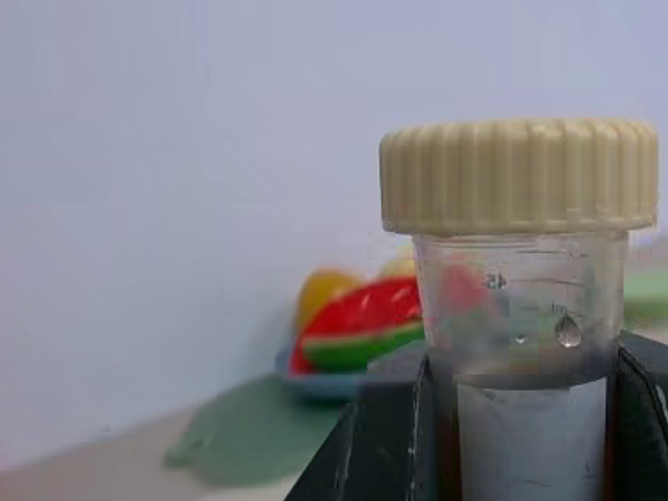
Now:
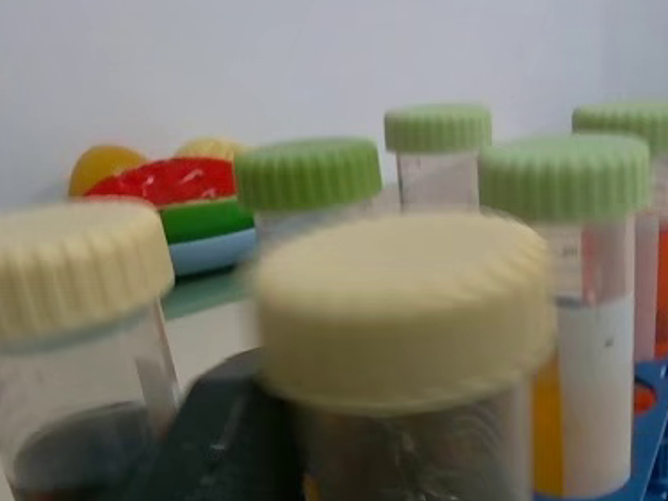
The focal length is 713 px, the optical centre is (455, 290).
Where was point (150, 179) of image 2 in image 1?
[364, 300]
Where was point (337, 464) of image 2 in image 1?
on the gripper
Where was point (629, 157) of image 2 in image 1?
out of view
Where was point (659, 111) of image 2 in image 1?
out of view
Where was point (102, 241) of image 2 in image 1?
out of view
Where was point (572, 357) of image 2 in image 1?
out of view
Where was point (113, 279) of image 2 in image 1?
out of view
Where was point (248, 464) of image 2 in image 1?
on the gripper
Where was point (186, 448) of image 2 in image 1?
on the gripper
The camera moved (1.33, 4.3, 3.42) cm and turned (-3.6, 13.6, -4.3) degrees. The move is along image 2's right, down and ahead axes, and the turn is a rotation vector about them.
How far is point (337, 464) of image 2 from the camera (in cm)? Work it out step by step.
Same point in image 1: it moves with the camera, so can't triangulate
Depth ≈ 7.6 cm
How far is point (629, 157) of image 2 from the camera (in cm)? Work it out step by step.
Same point in image 1: out of view, so can't triangulate
Depth ≈ 13.5 cm
